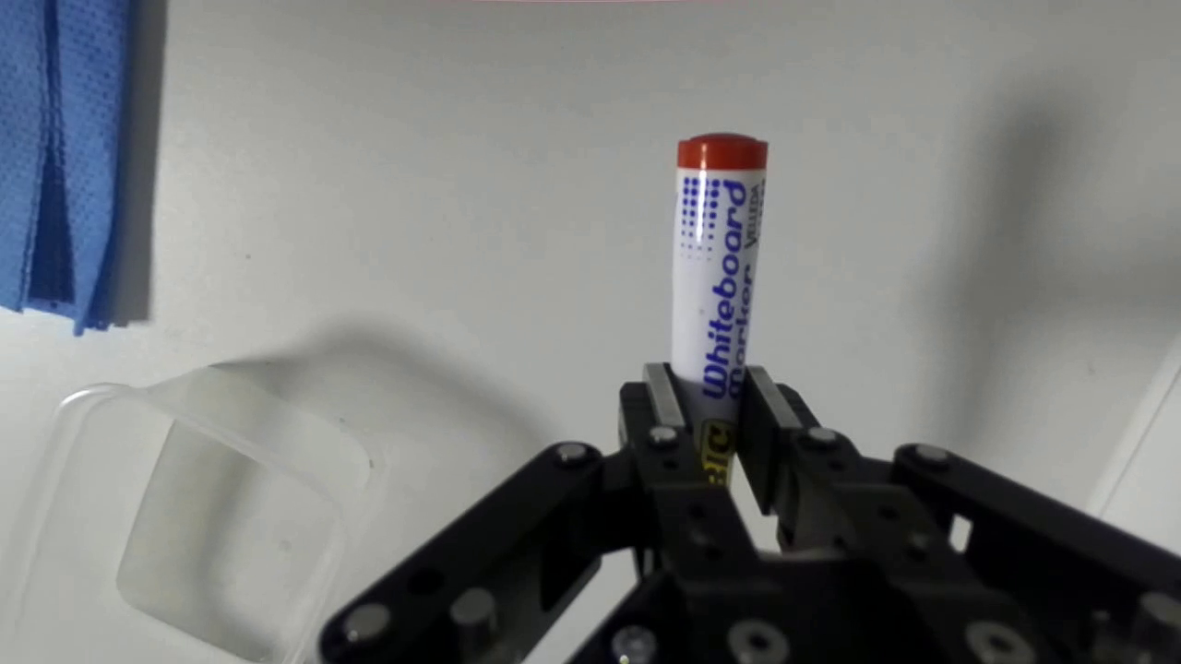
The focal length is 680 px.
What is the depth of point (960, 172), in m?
0.234
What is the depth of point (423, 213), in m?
0.251
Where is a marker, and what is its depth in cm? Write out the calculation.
Pixel: (720, 268)
Opposite edges: (673, 304), (750, 309)
Apparent span = √((750 - 673)² + (309 - 304)²) = 77 px
True span ≈ 1.7 cm
Distance = focal length · true span / apparent span = 680 · 1.7 / 77 = 15.0 cm
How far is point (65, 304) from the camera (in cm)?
26.6
